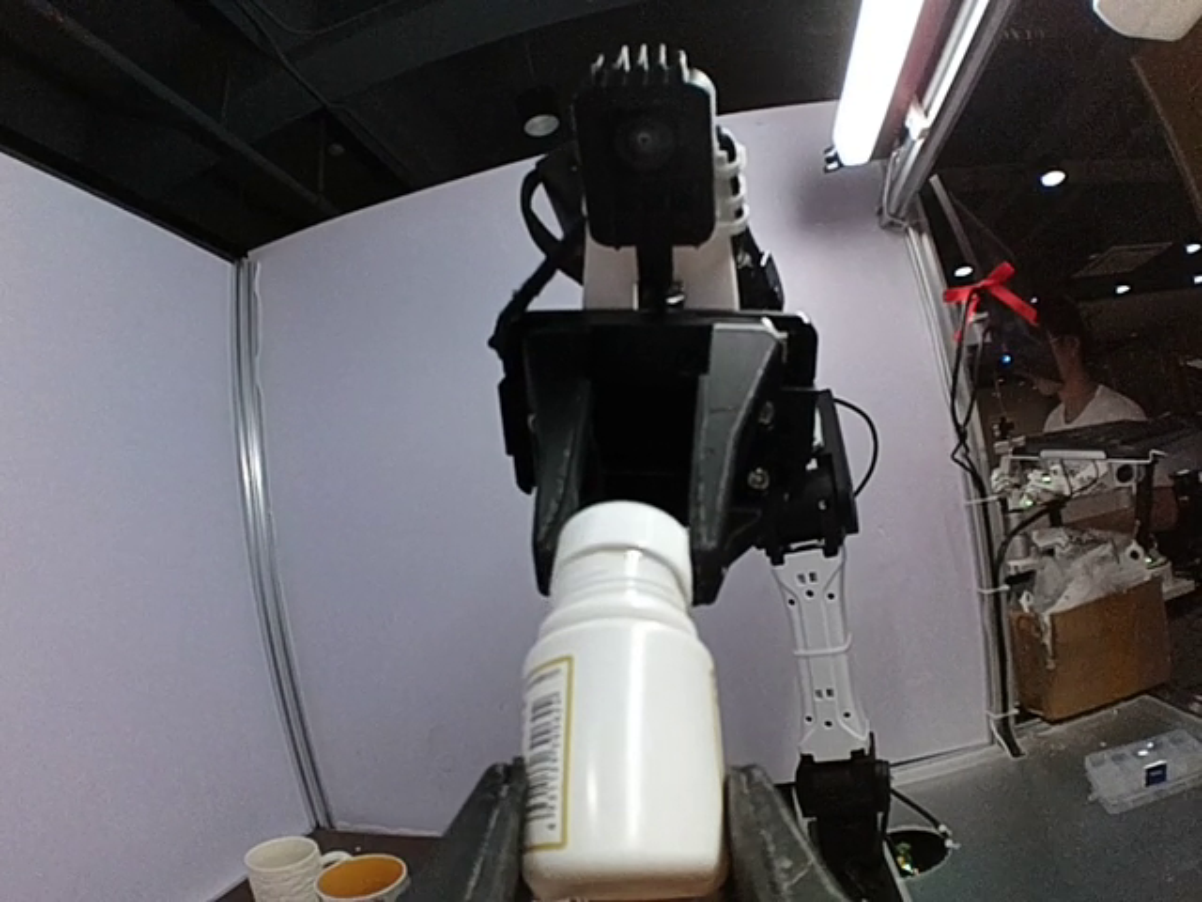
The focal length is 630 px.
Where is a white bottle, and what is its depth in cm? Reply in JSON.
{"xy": [620, 731], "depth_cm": 8.3}
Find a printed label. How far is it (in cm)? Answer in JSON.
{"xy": [549, 686], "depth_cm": 9.2}
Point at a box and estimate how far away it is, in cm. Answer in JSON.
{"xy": [1099, 656], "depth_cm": 65.9}
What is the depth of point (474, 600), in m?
0.84
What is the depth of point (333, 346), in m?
0.91
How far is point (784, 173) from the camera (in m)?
0.79
